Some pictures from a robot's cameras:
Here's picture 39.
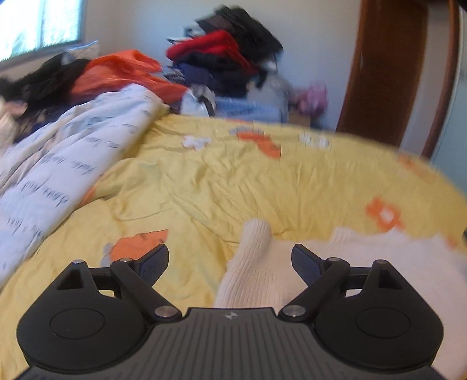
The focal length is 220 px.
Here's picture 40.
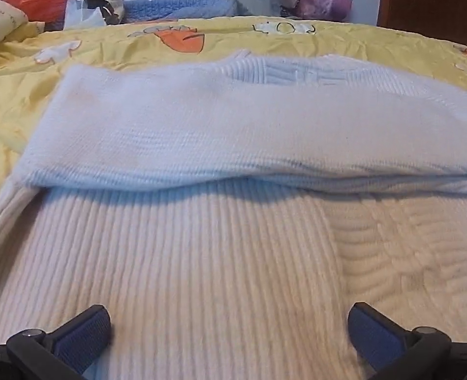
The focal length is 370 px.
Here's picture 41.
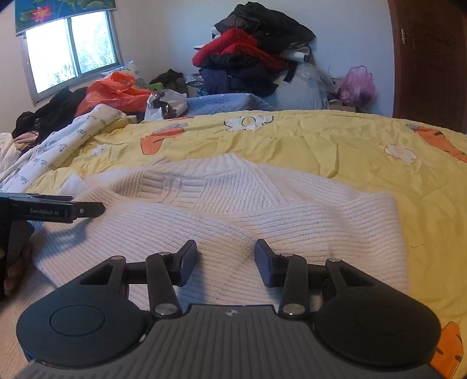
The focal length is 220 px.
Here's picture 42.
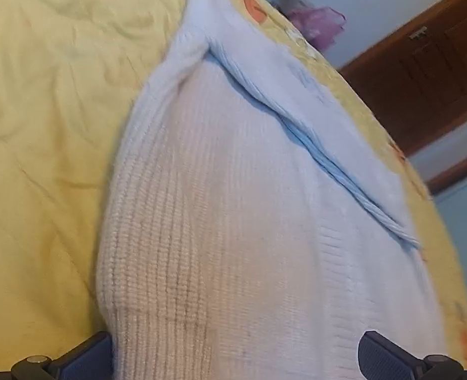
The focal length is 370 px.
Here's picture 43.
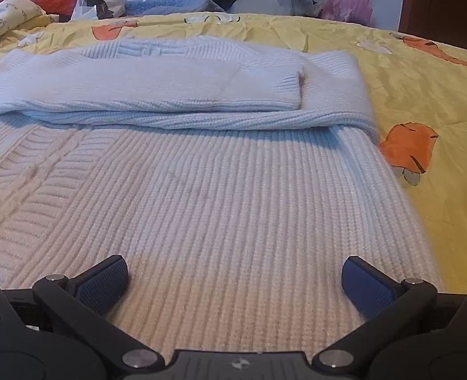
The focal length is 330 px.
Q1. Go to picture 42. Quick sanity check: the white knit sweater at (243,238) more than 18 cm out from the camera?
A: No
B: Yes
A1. B: Yes

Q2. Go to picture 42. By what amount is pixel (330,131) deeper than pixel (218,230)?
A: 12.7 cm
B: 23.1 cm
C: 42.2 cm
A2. B: 23.1 cm

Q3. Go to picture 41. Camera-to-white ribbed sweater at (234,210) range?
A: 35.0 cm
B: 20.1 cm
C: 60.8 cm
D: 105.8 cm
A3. B: 20.1 cm

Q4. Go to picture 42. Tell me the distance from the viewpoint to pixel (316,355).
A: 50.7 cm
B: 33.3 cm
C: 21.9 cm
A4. C: 21.9 cm

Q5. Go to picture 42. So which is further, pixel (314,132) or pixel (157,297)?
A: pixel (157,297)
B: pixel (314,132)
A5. B: pixel (314,132)

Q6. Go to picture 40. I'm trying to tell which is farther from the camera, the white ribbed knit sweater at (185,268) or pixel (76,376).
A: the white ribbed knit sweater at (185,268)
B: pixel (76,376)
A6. A: the white ribbed knit sweater at (185,268)

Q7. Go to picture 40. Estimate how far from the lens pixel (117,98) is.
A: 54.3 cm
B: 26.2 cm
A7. B: 26.2 cm

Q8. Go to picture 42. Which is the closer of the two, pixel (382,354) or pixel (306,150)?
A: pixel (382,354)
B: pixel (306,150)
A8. A: pixel (382,354)

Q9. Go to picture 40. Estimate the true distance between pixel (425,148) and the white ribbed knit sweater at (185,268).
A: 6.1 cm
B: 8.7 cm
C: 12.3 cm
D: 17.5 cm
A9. D: 17.5 cm

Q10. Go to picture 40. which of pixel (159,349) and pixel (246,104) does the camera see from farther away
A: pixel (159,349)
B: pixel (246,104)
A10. B: pixel (246,104)

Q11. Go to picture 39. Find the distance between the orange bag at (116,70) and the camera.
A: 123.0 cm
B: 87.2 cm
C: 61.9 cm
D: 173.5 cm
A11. C: 61.9 cm

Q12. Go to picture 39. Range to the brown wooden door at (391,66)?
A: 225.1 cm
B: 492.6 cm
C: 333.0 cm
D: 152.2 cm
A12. D: 152.2 cm

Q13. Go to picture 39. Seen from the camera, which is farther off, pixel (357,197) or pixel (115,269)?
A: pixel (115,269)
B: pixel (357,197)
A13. B: pixel (357,197)

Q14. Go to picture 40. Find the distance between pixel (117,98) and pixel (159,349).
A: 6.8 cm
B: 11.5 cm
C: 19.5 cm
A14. C: 19.5 cm

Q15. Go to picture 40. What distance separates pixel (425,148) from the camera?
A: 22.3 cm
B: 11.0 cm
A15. A: 22.3 cm

